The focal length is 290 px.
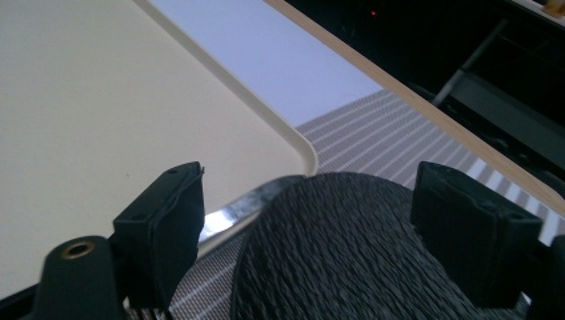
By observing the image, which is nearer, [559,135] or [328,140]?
[328,140]

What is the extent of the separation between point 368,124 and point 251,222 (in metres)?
0.201

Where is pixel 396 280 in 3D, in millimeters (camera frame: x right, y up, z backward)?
(81, -85, -203)

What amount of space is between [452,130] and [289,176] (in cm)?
30.9

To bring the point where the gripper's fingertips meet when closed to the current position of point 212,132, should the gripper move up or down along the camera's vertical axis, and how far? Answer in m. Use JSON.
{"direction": "up", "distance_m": 0.030}

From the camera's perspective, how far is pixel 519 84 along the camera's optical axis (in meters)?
1.342

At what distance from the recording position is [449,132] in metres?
0.416

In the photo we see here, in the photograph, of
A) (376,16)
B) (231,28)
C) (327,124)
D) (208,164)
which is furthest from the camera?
(376,16)

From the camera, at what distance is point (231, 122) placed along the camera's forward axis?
0.272m

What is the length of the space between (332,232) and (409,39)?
5.335 ft

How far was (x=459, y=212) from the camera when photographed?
0.074 metres

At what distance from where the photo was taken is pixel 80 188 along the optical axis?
0.189 meters

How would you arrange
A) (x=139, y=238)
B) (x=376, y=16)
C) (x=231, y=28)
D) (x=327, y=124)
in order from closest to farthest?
(x=139, y=238) → (x=327, y=124) → (x=231, y=28) → (x=376, y=16)

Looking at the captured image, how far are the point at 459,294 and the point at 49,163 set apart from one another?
300mm

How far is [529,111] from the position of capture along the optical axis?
1343 millimetres

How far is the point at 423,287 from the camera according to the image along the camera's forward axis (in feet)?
0.673

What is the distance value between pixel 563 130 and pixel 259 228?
5.623 ft

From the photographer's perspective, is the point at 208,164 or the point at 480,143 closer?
the point at 208,164

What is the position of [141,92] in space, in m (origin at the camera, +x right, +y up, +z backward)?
(-0.127, 0.061, -0.262)

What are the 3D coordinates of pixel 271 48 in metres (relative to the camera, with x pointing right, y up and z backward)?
(-0.015, 0.151, -0.393)

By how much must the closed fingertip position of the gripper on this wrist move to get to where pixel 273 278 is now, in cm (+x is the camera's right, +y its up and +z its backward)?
(-1.4, -6.4, -6.0)

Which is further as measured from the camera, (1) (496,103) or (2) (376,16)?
(2) (376,16)

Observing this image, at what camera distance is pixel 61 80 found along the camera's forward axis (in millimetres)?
243

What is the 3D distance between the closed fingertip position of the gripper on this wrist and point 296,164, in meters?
0.147

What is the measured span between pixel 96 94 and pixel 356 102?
281mm

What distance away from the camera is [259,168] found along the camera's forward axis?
0.806ft

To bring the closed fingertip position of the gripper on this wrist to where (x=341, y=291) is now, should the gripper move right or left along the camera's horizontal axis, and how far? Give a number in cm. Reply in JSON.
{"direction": "right", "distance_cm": 3.0}
